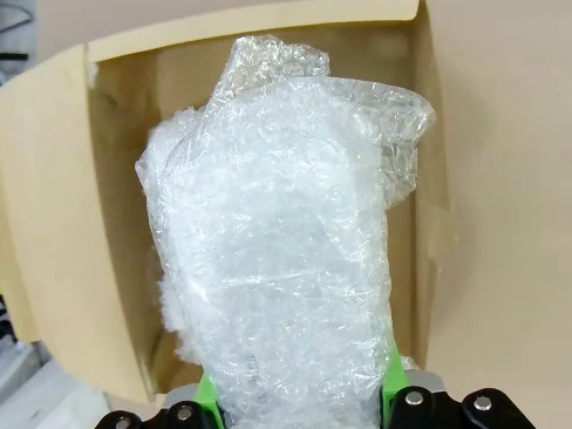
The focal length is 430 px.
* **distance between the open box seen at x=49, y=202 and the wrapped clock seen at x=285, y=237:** 224 mm.
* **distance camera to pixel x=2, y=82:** 1154 mm.
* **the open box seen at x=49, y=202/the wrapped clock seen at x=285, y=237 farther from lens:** The open box.
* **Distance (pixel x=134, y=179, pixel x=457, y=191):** 217 mm.
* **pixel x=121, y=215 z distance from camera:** 254 mm.
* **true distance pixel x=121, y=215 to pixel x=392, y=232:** 181 mm.
